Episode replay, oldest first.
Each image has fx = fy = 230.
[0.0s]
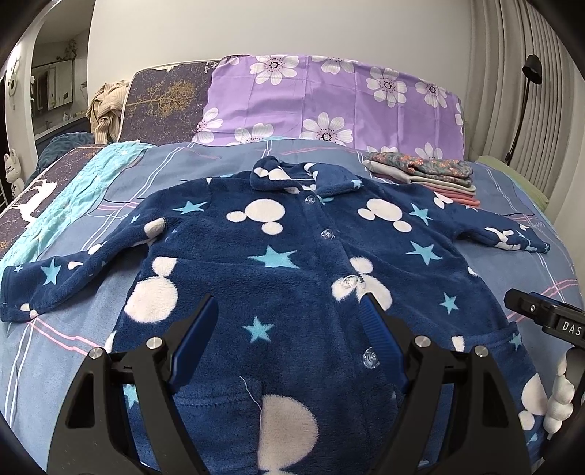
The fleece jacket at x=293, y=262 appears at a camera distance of 0.25 metres.
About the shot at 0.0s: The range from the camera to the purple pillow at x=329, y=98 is 0.92 metres.
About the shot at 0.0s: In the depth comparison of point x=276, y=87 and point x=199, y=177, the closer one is point x=199, y=177.
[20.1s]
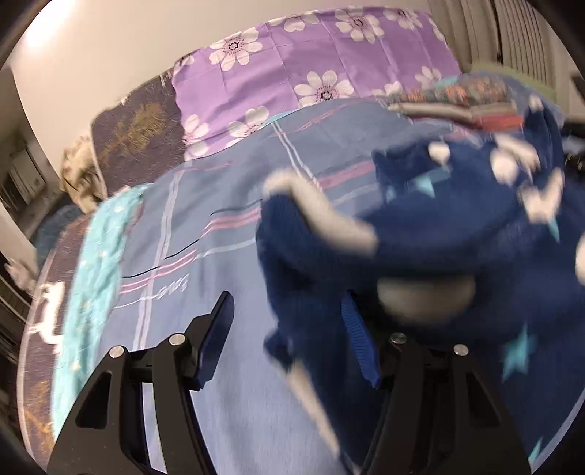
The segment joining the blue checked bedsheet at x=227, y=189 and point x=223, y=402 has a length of 0.33 metres.
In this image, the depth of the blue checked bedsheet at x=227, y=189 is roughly 0.38 metres.
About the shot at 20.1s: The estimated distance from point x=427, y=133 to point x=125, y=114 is 1.19 metres.
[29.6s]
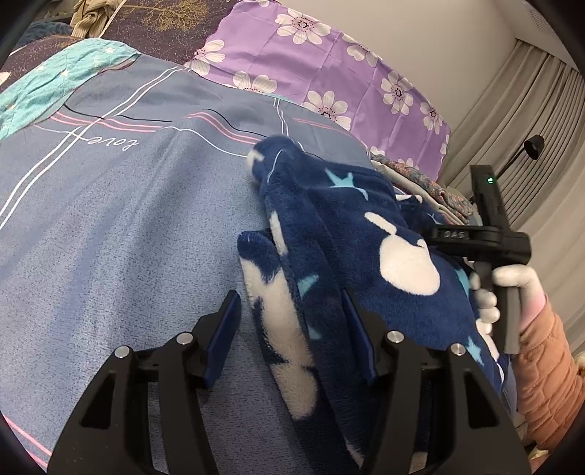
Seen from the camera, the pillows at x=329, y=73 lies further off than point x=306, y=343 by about 0.69 metres.
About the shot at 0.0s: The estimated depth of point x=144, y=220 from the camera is 0.25 metres.
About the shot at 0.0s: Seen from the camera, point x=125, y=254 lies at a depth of 0.24 metres.
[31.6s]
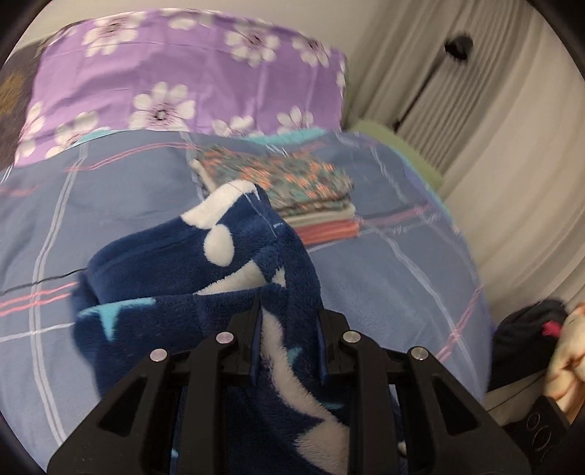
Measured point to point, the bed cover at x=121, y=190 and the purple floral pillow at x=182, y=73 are 0.56 metres apart.
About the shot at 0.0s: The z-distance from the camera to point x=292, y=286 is 0.21 metres.
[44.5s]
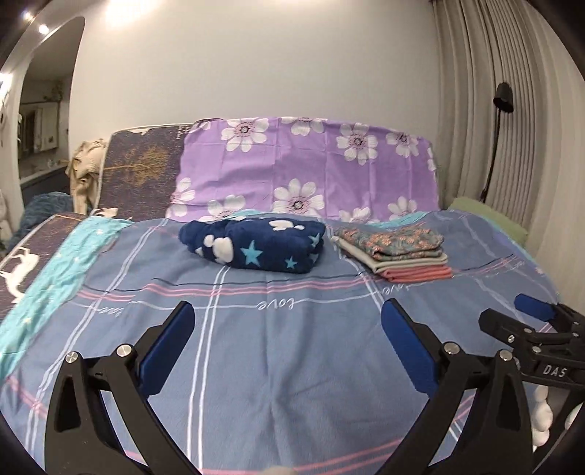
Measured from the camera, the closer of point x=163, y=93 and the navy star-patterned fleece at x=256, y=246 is the navy star-patterned fleece at x=256, y=246.
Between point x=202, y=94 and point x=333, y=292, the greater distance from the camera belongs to point x=202, y=94.
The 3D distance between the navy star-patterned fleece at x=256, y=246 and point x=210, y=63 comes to 1.17 metres.
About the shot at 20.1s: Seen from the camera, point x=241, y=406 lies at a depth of 0.14 metres.
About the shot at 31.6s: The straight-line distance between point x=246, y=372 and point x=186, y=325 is 0.05 metres.
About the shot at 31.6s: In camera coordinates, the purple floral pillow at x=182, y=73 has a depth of 0.58 metres.
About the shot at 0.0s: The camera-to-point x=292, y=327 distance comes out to 0.18 metres.
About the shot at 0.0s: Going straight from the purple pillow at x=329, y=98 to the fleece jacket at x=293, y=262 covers 0.99 metres.
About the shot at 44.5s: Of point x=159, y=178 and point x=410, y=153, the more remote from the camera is point x=410, y=153.
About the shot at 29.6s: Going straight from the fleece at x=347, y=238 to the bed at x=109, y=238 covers 0.15 metres.
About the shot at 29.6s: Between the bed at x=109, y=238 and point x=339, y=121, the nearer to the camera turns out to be the bed at x=109, y=238.
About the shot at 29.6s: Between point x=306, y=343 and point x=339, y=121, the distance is 0.99 metres.
